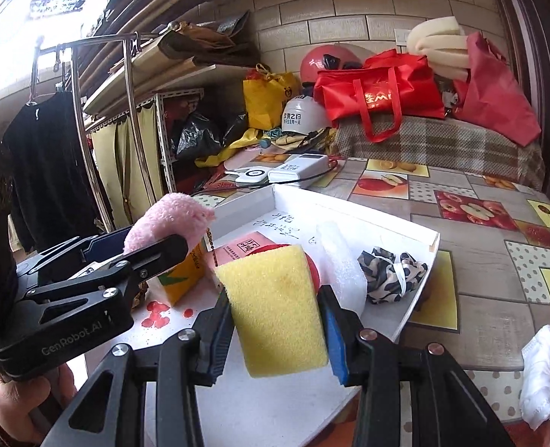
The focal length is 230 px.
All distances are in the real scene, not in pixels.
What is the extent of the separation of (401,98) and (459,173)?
25.7 centimetres

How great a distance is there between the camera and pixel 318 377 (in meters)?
0.13

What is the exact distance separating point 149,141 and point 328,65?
0.84 meters

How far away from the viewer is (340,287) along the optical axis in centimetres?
14.4

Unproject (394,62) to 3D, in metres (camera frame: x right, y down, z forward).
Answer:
(0.361, -0.494, 0.515)

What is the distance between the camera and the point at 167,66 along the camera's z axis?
0.64 m

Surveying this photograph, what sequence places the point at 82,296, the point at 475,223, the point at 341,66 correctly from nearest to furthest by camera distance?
1. the point at 82,296
2. the point at 475,223
3. the point at 341,66

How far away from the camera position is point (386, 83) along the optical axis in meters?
0.53

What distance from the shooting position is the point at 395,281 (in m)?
0.16

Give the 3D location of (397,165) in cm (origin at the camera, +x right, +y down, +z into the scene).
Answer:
(30.1, -14.5, 51.0)

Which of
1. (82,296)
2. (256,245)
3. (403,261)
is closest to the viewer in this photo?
(82,296)

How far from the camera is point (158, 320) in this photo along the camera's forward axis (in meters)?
0.19

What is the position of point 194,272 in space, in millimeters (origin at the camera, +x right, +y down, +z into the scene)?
(-81, 48, 221)

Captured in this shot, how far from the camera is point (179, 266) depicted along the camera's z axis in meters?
0.20

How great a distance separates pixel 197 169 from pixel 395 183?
1013 millimetres

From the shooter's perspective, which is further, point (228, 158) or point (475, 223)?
point (228, 158)

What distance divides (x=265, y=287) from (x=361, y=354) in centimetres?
5.2

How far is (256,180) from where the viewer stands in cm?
46.6

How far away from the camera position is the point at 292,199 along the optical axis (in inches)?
13.11

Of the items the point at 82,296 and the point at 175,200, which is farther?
the point at 175,200

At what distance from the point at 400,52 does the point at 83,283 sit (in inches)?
44.72

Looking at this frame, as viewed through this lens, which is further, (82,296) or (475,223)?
(475,223)

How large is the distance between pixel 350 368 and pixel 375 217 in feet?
0.66
